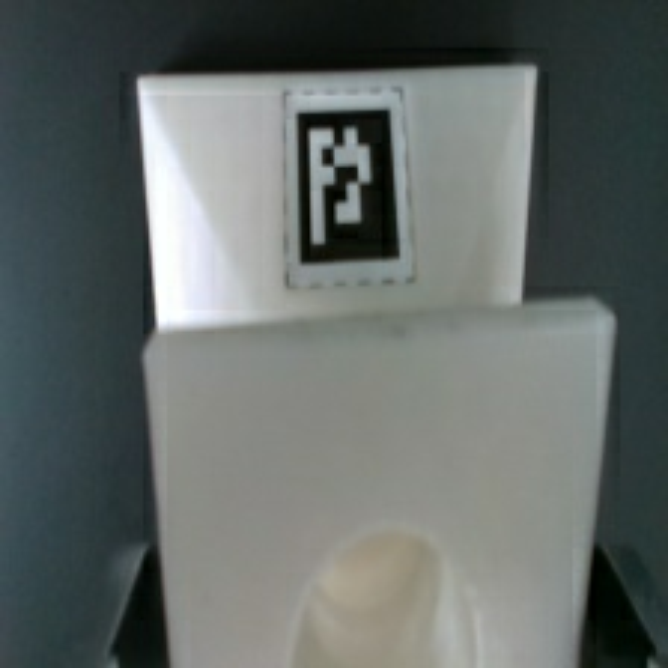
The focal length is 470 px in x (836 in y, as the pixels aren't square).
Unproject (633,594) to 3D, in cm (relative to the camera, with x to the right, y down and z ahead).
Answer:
(5.2, 2.6, 8.2)

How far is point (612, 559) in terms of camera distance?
0.288ft

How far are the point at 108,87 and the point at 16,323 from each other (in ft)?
0.133

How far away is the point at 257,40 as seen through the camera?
10.9 centimetres

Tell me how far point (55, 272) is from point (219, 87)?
5.3cm

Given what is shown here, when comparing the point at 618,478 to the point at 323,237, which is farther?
the point at 618,478

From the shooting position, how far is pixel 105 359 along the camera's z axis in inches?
4.67

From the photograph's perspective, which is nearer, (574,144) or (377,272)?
(377,272)

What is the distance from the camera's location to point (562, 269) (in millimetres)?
125

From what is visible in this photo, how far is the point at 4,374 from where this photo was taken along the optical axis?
117mm

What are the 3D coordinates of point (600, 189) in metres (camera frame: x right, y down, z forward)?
(0.068, -0.020, 0.122)

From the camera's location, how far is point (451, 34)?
0.370 feet

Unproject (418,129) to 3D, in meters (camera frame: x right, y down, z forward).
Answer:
(0.016, -0.023, 0.096)

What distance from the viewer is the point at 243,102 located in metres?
0.093

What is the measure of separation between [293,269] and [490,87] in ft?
0.150

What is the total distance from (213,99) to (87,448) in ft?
0.215

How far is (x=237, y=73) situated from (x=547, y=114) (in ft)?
0.250

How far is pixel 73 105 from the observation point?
0.108 m

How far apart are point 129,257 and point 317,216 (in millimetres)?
51

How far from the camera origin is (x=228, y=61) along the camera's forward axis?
0.109 metres

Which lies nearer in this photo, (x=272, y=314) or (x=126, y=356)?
(x=272, y=314)
